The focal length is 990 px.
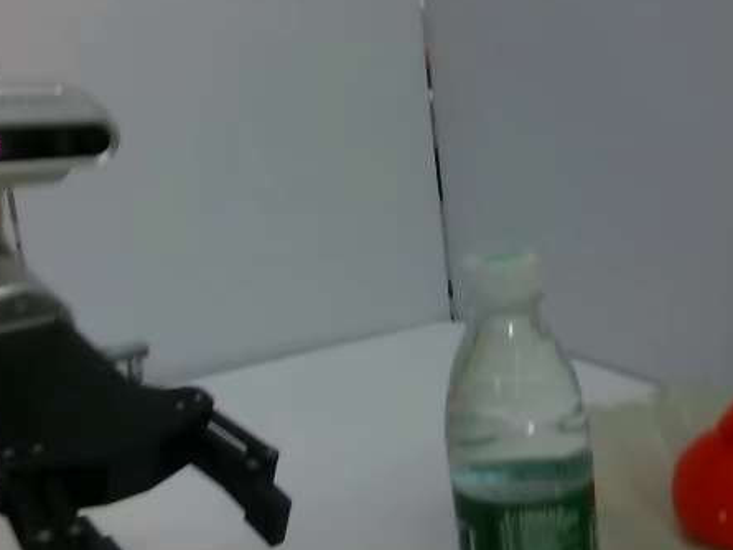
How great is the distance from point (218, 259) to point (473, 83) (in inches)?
11.24

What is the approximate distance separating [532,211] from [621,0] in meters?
0.21

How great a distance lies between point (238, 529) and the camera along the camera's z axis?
1.973 ft

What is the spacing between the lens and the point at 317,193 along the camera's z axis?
0.95m

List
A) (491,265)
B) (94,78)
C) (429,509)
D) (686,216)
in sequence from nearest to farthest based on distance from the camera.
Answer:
1. (491,265)
2. (429,509)
3. (686,216)
4. (94,78)

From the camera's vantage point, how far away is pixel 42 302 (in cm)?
46.5

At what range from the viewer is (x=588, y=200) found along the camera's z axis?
0.80m

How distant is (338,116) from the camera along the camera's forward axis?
94.5 cm

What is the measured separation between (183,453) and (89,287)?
1.528 feet

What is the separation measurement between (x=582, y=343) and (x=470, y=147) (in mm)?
216

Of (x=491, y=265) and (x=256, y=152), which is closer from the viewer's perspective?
(x=491, y=265)

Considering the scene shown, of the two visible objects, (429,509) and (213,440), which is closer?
(213,440)

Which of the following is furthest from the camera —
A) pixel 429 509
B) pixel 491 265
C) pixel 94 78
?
pixel 94 78

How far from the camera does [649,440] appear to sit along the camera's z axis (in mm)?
575

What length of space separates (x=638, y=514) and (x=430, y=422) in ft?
1.00

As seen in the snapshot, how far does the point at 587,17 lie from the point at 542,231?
19.4 cm

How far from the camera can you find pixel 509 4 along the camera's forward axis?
835 millimetres

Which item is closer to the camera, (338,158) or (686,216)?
(686,216)

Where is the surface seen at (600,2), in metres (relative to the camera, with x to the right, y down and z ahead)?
(0.173, -0.202, 0.736)

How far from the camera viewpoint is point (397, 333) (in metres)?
1.00

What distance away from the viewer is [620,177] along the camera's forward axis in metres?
0.76

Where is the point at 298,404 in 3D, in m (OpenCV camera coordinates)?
(-0.055, 0.105, 0.818)

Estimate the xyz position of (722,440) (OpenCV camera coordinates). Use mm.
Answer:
(180, 83, 514)
